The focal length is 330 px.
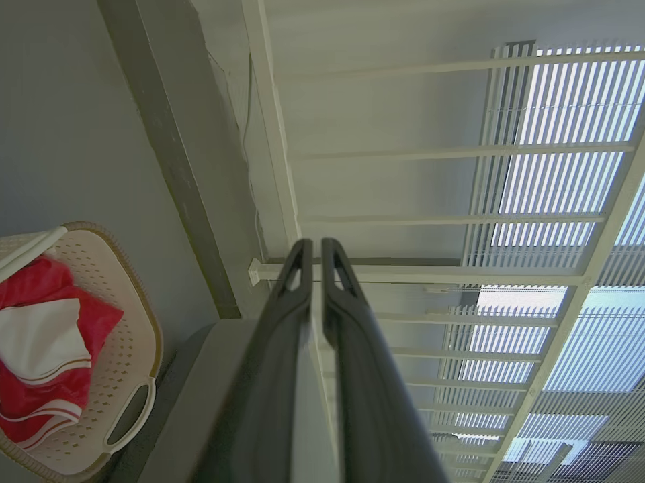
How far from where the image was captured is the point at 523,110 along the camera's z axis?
843 mm

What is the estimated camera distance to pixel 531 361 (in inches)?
45.90

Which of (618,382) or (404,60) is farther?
(618,382)

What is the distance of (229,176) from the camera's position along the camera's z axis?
921mm

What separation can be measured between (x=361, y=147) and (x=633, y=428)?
6.017 ft

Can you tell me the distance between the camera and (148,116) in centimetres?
65.0

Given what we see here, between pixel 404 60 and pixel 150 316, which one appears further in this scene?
pixel 404 60

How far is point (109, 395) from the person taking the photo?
0.465m

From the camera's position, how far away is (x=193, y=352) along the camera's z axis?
713mm

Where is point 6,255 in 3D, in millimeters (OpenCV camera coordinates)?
(-307, 15, 291)

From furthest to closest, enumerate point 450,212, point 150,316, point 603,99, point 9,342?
1. point 450,212
2. point 603,99
3. point 150,316
4. point 9,342

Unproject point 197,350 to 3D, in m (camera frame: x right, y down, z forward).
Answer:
(-0.275, 0.241, 0.710)

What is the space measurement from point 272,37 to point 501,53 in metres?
0.594

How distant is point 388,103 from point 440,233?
1.534 feet

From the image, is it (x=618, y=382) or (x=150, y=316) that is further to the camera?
(x=618, y=382)

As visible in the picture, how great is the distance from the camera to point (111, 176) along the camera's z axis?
579 mm

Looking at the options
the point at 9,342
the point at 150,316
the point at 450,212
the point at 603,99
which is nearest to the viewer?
the point at 9,342

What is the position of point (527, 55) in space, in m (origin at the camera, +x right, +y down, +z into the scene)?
(0.528, -0.480, 0.830)

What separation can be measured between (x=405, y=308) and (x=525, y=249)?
43.8 cm

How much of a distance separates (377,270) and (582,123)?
2.186ft

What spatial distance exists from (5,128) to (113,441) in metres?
0.448

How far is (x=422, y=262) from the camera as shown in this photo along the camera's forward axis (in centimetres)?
121.4

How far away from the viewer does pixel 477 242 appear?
105.8cm
